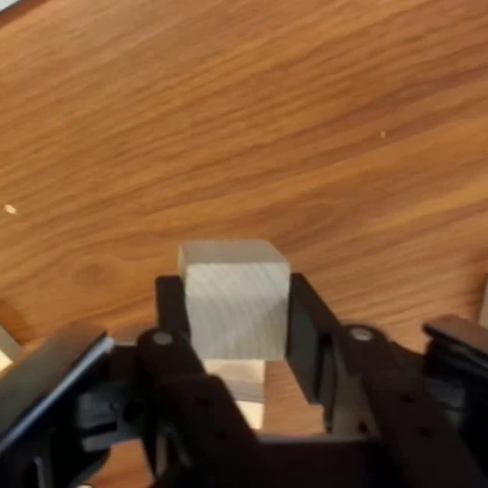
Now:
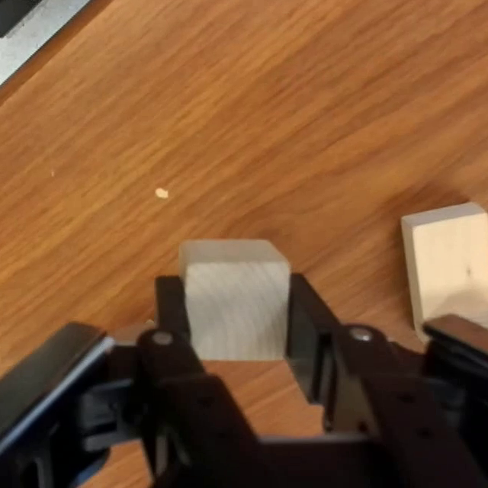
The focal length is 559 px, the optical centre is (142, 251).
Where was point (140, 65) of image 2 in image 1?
[8, 96]
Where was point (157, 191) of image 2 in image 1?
[8, 204]
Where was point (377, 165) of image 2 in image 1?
[192, 235]
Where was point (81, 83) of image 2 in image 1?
out of view
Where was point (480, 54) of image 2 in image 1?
[292, 169]
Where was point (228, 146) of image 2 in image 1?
[72, 185]
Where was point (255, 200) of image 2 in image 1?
[88, 236]
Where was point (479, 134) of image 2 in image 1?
[280, 234]
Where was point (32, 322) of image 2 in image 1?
out of view
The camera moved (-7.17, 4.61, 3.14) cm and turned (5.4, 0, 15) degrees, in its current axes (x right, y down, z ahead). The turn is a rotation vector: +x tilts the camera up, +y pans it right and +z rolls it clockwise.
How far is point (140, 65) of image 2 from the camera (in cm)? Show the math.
Match in image 1: (8, 96)
Lens distortion: small
With the camera's turn undone = (8, 96) rotated by (-5.4, 0, -15) degrees = (-18, 190)
Disparity in x = -18 - 140 = -158 px
Pixels from centre = -18 - 142 = -160 px
Depth = (focal length * move right - pixels from centre * move ahead) / disparity = (559 * (-7.17) - (-160) * 3.14) / (-158) = (-4008.03 - (-502.4)) / (-158) = -3505.63 / (-158) = 22.2 cm
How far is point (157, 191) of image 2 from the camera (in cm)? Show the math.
Match in image 1: (8, 204)
Lens distortion: small
With the camera's turn undone = (8, 204) rotated by (-5.4, 0, -15) degrees = (7, 292)
Disparity in x = 7 - 157 = -150 px
Pixels from centre = 7 - 142 = -135 px
Depth = (focal length * move right - pixels from centre * move ahead) / disparity = (559 * (-7.17) - (-135) * 3.14) / (-150) = (-4008.03 - (-423.9)) / (-150) = -3584.13 / (-150) = 23.9 cm
